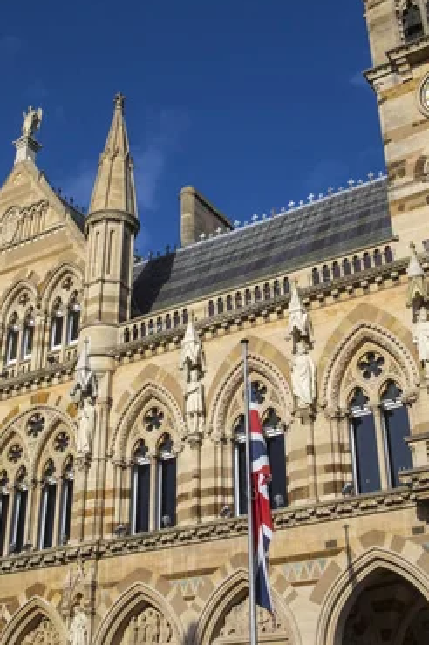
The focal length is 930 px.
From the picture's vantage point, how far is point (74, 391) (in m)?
30.0

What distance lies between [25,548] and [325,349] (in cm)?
1177

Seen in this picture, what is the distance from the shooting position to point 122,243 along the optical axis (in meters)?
33.1

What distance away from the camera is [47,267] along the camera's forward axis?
114 ft

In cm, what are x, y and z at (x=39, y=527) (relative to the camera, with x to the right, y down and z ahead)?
(-561, 654, 3027)

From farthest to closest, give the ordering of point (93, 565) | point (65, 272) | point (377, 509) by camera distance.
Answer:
point (65, 272), point (93, 565), point (377, 509)

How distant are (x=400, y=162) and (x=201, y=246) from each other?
36.3ft

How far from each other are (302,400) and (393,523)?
424cm

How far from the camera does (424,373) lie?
2379 centimetres

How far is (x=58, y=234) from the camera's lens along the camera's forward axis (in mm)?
35213

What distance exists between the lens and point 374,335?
1007 inches

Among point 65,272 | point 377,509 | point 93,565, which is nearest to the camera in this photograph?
point 377,509

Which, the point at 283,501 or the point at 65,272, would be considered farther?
the point at 65,272

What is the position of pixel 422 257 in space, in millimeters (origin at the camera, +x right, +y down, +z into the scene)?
(5715, -1795, 25427)

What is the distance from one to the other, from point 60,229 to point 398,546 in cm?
1857

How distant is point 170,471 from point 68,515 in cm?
394

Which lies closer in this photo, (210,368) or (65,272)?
(210,368)

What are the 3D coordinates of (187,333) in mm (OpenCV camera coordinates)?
(-830, 340, 28629)

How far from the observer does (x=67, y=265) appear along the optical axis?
34.3 m

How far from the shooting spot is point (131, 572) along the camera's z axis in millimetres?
26839

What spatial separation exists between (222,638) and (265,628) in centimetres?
135

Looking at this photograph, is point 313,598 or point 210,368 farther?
point 210,368

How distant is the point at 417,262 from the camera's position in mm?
25031
